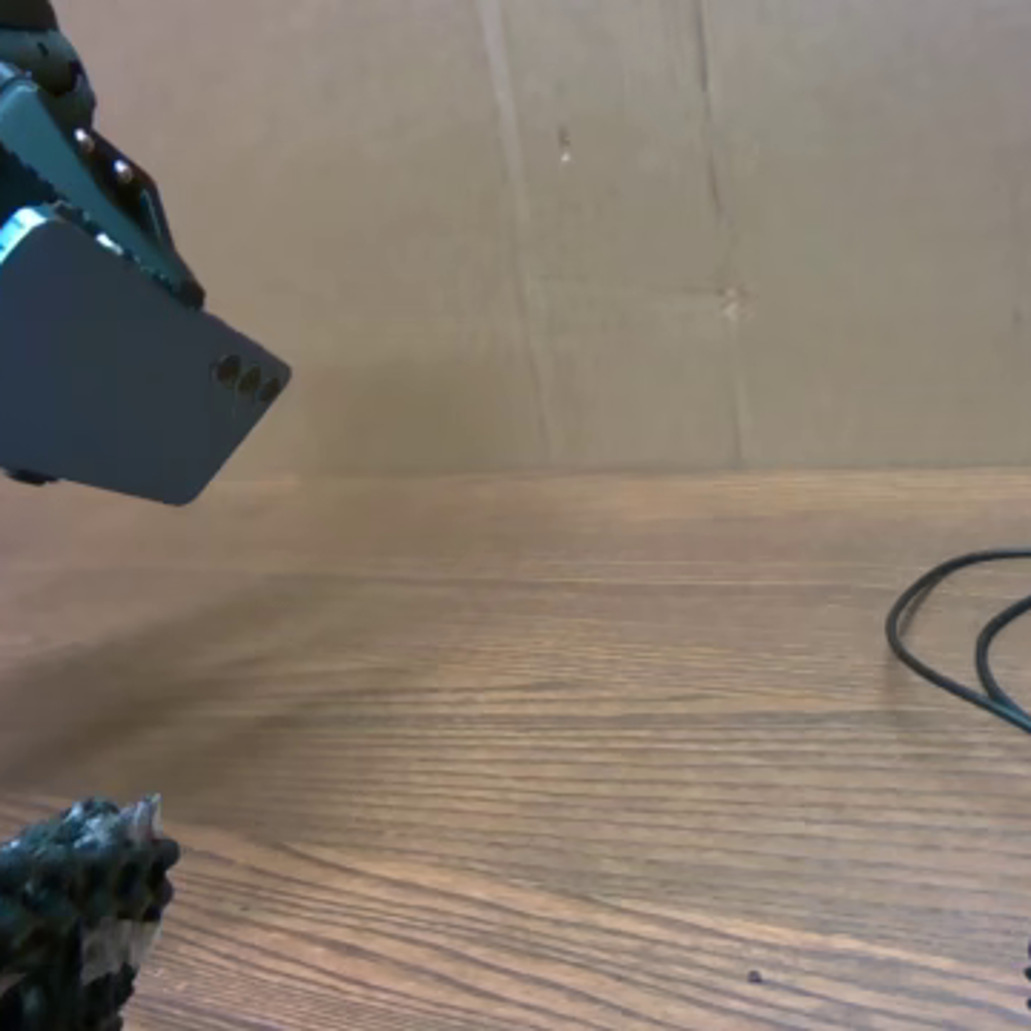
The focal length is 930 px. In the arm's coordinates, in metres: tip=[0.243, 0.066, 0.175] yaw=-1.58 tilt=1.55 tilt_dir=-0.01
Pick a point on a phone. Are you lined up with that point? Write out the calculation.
Phone: pixel (64, 376)
Going straight down, the gripper lands: below the picture
Gap right in the picture ≈ -0.170 m
Gap up in the picture ≈ 0.202 m
Picture right, in the arm's axes = (cos(yaw), sin(yaw)) = (cos(-1.58), sin(-1.58)) = (-0.009, -1.000)
Picture up, in the arm's axes = (-sin(yaw), cos(yaw)) = (1.000, -0.009)
Move = gap right * picture right + gap up * picture up = -0.170 * (-0.009, -1.000) + 0.202 * (1.000, -0.009) = (0.204, 0.168) m
Goal = tip + move = (0.243, 0.066) + (0.204, 0.168) = (0.447, 0.234) m
Length of the move = sqrt(0.204^2 + 0.168^2) = 0.264 m
Lined up (within 0.02 m)? 0.264 >= 0.02, so no
